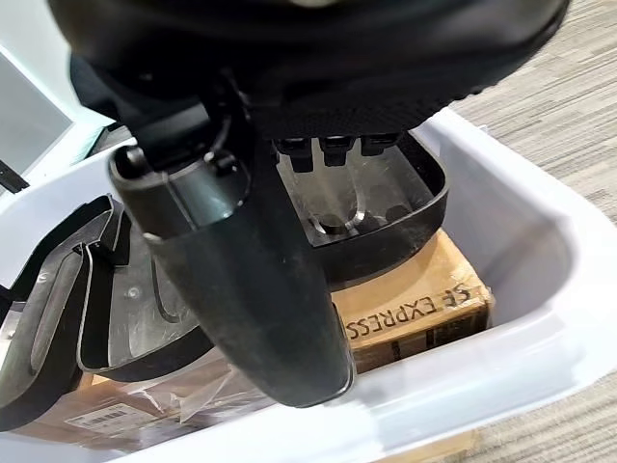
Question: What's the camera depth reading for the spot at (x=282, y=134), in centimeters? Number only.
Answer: 7

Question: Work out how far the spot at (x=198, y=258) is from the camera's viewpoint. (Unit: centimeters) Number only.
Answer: 6

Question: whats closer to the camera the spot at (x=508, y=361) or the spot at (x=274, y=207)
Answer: spot at (x=274, y=207)

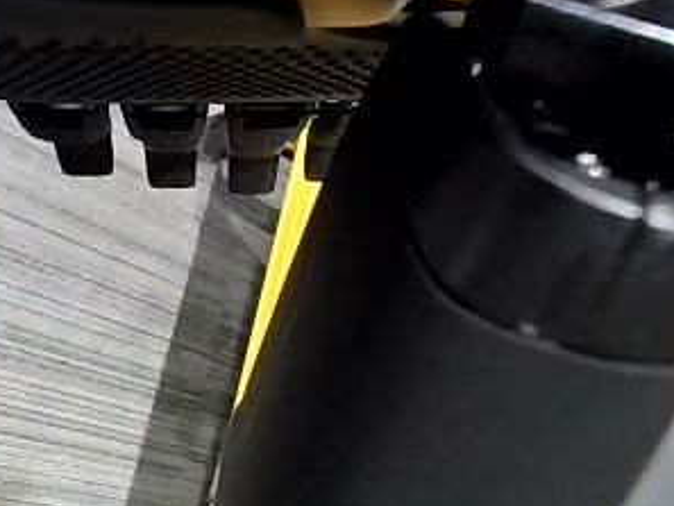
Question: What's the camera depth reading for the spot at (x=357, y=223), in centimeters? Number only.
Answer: 7

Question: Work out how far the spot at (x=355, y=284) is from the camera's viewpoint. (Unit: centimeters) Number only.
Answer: 7

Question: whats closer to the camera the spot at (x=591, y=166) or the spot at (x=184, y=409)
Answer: spot at (x=591, y=166)

